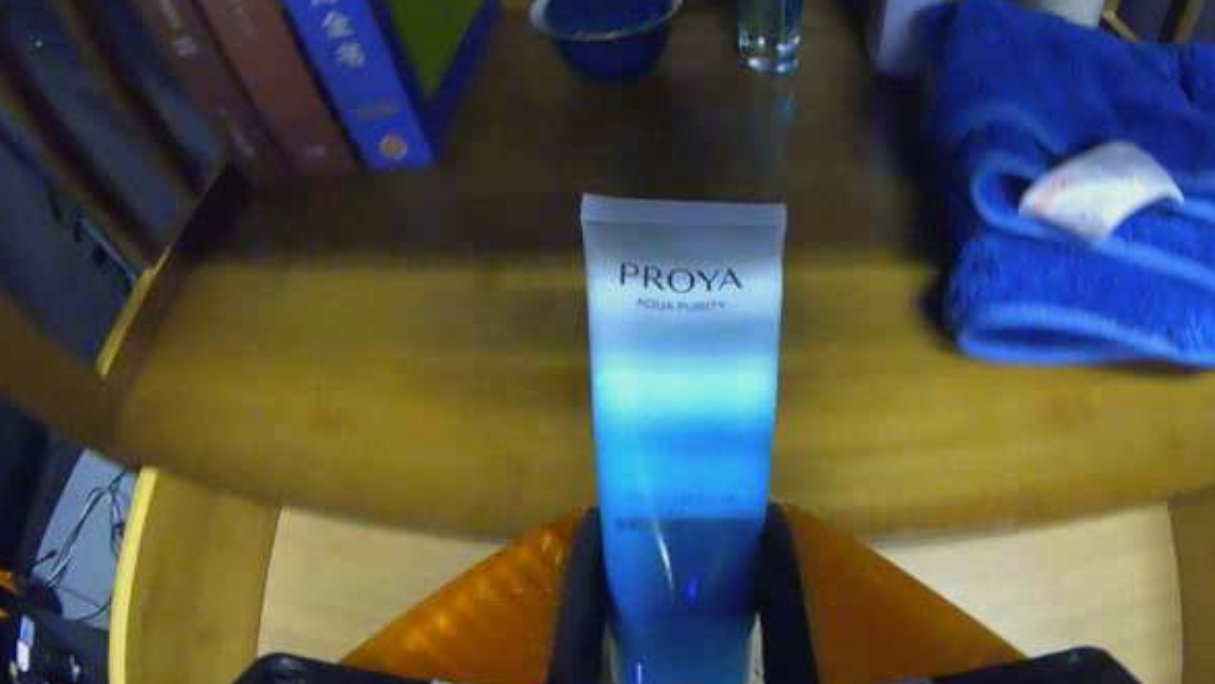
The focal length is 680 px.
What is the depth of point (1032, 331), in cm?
21.9
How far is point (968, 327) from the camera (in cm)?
21.5
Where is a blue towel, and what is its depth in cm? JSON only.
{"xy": [1191, 290], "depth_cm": 18.5}
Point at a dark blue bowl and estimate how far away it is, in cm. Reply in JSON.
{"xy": [602, 52], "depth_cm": 32.3}
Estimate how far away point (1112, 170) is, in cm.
18.9
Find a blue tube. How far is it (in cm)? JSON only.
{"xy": [684, 259], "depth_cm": 11.1}
